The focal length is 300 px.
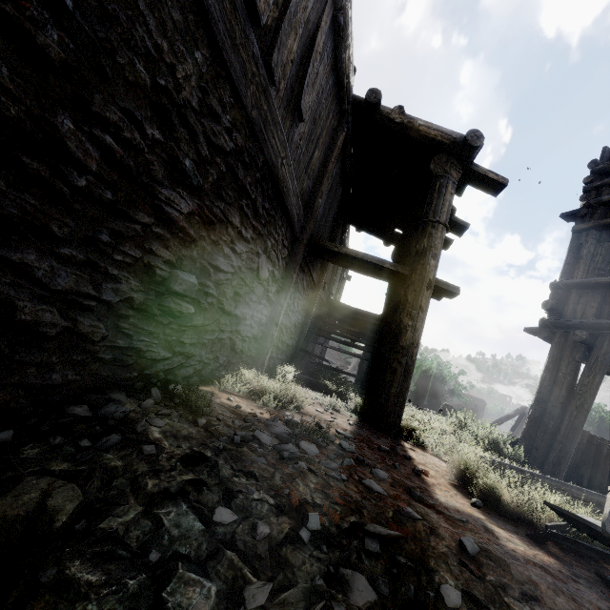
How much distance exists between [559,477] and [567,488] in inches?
127

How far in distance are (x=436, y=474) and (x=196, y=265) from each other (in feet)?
9.58

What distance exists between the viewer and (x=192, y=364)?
2.83 m

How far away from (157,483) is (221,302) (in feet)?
6.07

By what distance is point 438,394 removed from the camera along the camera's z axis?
37625mm

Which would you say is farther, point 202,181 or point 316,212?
point 316,212

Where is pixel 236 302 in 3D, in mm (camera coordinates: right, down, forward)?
(-738, -26, 3301)

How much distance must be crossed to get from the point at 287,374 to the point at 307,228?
2684 millimetres

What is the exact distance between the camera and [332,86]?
460 cm

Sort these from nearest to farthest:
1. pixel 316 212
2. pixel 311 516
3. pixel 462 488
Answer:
pixel 311 516, pixel 462 488, pixel 316 212

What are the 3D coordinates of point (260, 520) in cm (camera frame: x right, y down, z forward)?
(-19, 93, 131)

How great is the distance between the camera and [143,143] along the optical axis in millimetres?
1599

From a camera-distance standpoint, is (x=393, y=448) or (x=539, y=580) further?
(x=393, y=448)

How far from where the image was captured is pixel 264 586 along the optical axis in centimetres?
101

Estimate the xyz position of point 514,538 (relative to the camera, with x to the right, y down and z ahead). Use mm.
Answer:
(1356, 1517, 1978)

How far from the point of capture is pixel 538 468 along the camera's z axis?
18.0 ft

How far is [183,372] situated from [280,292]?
7.84 ft

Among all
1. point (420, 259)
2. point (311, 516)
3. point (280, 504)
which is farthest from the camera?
point (420, 259)

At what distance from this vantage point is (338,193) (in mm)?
7152

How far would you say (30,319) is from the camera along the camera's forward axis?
4.34 feet

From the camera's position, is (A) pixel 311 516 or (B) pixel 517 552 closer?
(A) pixel 311 516

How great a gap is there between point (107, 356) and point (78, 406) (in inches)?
12.5

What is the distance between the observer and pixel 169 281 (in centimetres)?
211
